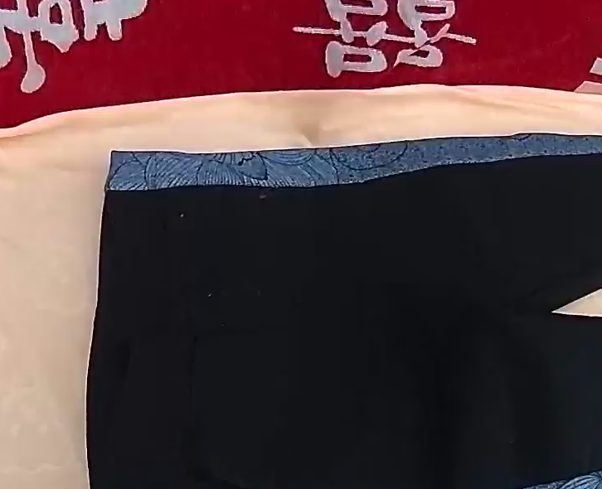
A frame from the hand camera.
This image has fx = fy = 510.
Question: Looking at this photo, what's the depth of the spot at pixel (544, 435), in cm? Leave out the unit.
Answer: 33.5

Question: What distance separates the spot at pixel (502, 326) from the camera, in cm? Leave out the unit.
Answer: 38.2

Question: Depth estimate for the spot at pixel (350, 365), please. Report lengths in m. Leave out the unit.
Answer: 0.363

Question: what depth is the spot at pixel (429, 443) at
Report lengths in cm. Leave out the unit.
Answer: 33.4

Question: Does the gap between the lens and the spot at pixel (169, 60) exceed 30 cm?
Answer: Yes

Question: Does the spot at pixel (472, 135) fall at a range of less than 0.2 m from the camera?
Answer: No

